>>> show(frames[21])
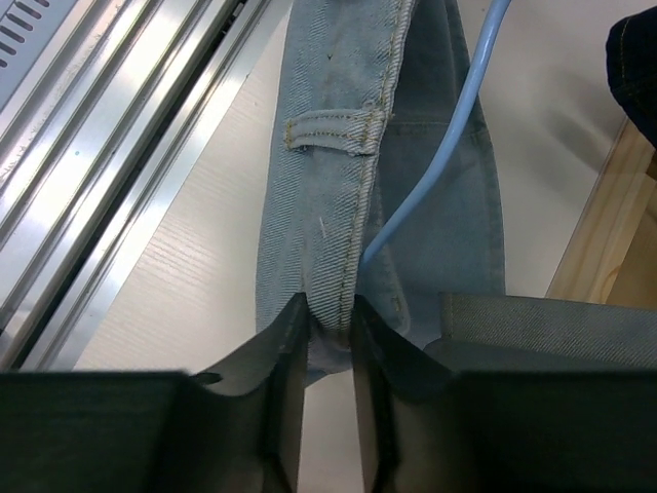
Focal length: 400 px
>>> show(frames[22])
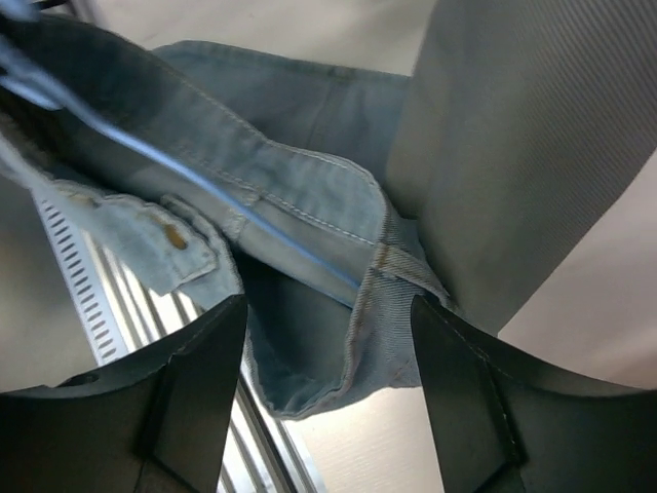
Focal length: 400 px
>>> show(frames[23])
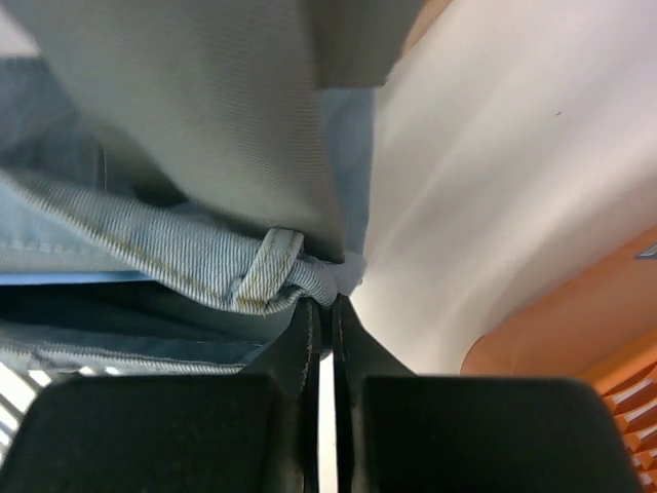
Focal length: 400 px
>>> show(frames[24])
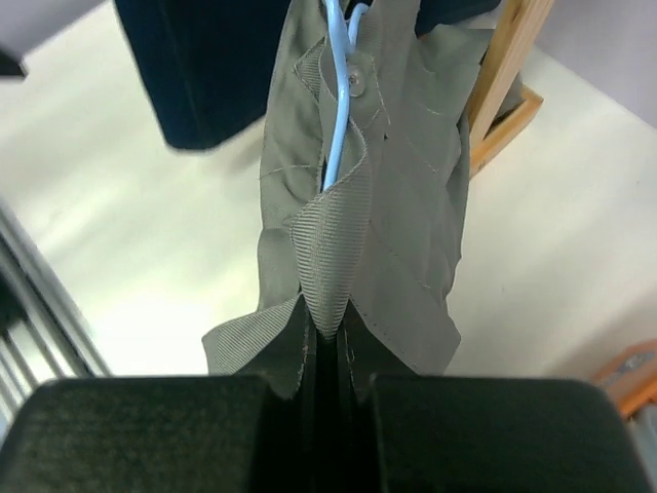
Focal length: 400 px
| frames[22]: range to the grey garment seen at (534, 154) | 12.8 centimeters |
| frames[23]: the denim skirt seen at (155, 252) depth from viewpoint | 12.7 centimeters |
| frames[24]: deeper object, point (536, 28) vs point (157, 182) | Point (157, 182) |
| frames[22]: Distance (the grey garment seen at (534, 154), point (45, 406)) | 13.7 centimeters |
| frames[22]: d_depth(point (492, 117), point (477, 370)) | 4.7 centimeters |
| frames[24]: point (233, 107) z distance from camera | 42.4 centimeters |
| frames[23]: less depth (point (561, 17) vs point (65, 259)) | Point (65, 259) |
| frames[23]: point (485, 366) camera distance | 25.8 centimeters |
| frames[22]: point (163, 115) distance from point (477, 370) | 22.9 centimeters |
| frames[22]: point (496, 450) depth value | 7.4 centimeters |
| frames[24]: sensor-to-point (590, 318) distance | 45.3 centimeters |
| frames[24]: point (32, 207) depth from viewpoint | 54.6 centimeters |
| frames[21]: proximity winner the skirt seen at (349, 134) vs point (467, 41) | The skirt seen at (349, 134) |
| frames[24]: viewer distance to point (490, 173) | 51.7 centimeters |
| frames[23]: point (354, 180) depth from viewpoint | 31.9 centimeters |
